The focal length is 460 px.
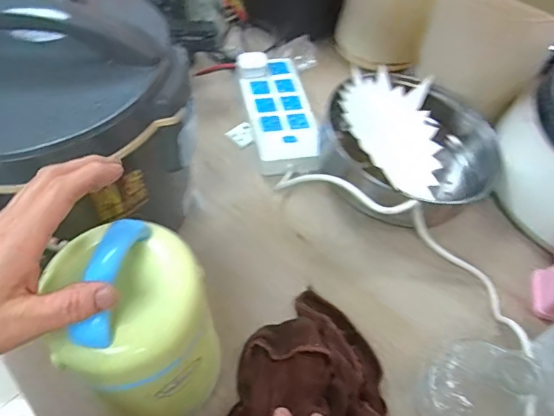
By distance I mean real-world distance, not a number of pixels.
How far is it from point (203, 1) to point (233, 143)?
320mm

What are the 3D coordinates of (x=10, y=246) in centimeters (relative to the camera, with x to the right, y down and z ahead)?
(-15.4, 2.2, 24.9)

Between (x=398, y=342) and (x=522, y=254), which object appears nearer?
(x=398, y=342)

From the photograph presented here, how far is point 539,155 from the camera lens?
0.623m

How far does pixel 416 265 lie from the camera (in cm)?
58.9

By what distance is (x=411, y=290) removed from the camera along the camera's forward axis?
1.867ft

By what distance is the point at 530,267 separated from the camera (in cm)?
61.5

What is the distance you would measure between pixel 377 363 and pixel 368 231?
0.177 meters

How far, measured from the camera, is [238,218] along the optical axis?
2.007ft

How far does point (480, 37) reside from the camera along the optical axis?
0.676 m

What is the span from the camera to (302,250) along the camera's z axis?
1.959 feet

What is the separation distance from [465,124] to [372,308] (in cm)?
27.9

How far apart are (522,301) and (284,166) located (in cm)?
33.3

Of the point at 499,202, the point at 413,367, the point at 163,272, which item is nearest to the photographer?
the point at 163,272

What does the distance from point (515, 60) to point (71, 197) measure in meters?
0.628

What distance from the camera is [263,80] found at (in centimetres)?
73.9

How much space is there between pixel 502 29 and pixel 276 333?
1.673ft

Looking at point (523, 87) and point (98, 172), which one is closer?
point (98, 172)

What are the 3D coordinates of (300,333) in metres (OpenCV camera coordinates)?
(0.024, 0.134, 0.496)

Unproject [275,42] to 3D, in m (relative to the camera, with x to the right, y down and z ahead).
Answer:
(-0.004, -0.288, 0.805)

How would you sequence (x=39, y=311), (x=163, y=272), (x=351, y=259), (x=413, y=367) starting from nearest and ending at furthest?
1. (x=39, y=311)
2. (x=163, y=272)
3. (x=413, y=367)
4. (x=351, y=259)

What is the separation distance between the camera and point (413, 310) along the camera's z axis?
0.553m

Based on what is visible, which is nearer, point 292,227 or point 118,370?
point 118,370
